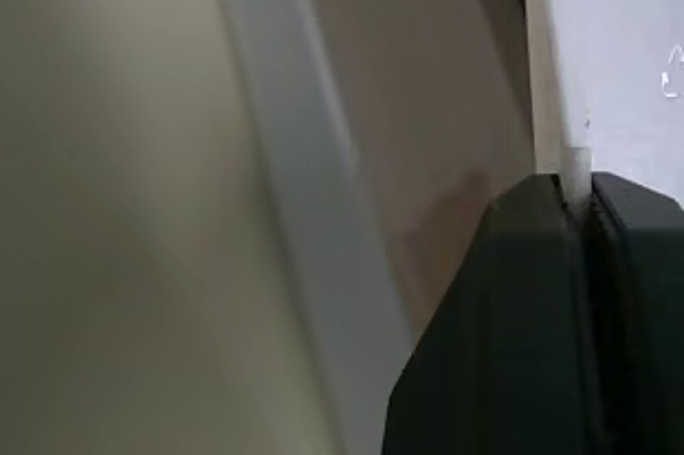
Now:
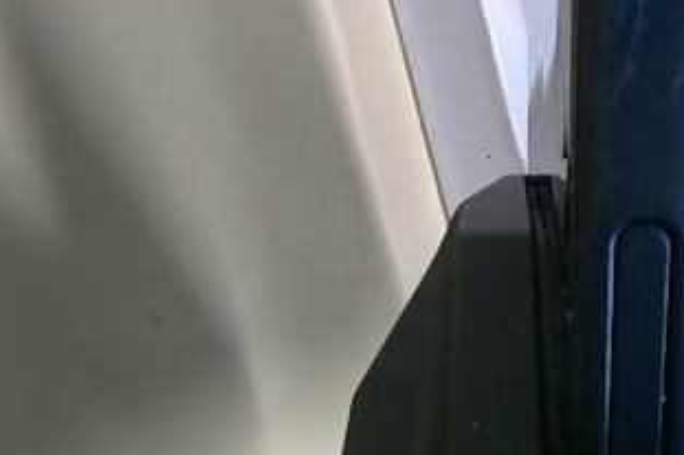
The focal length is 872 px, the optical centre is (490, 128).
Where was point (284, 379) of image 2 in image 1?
out of view
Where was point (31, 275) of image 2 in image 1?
out of view
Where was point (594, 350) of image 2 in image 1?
on the gripper
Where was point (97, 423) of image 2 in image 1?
out of view
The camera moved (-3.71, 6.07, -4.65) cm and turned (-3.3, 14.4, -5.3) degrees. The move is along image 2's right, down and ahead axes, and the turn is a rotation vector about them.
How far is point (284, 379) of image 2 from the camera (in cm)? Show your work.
Match in image 1: out of view, so can't triangulate
Depth ≈ 13.8 cm
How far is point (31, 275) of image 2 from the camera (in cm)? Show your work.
Match in image 1: out of view, so can't triangulate
Depth ≈ 10.6 cm
